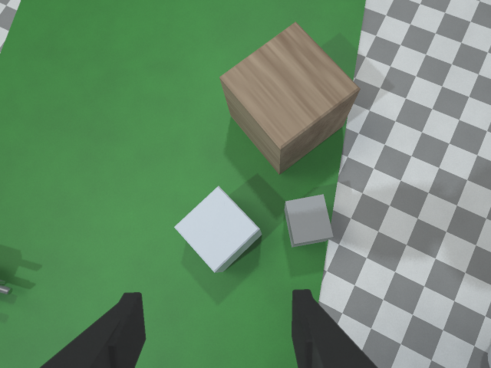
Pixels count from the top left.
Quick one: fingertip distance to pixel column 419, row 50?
around 247 millimetres
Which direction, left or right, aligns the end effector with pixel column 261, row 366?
right
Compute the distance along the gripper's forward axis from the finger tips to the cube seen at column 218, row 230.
around 86 millimetres
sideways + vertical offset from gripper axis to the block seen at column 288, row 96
right by 35 millimetres, up by 75 millimetres
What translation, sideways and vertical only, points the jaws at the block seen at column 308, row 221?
right by 48 millimetres, up by 4 millimetres
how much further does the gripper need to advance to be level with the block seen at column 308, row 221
around 87 millimetres
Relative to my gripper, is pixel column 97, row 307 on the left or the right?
left
